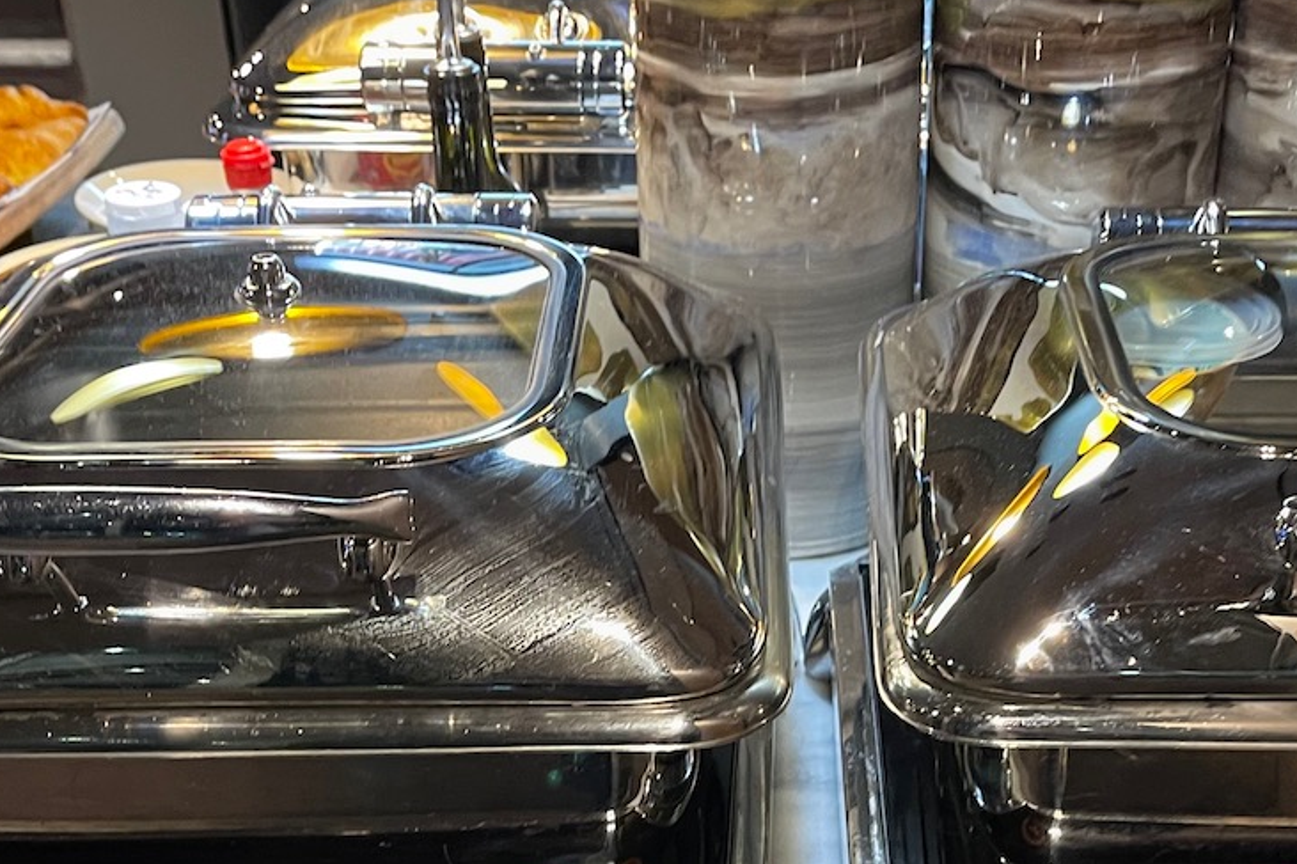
Let me know the depth of the marbled ceramic vase near <786, 78>.
1.23 metres
What's the z-distance of the stainless steel chafing dish lid near <272, 515> from the camera?
0.90 metres
The round chafing dish near <515, 25> — depth?
1.64 metres
